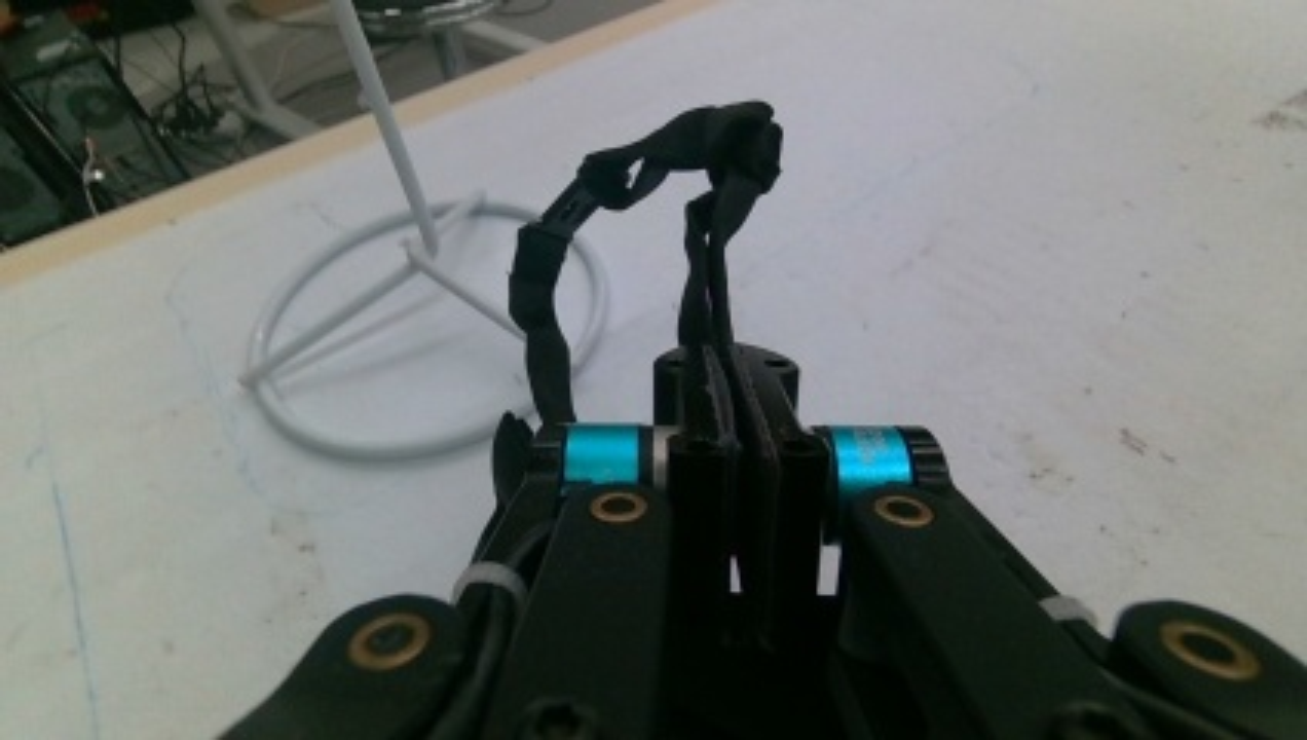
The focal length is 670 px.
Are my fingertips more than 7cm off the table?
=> Yes.
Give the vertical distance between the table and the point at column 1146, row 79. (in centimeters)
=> 0.0
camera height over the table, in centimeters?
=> 18.2
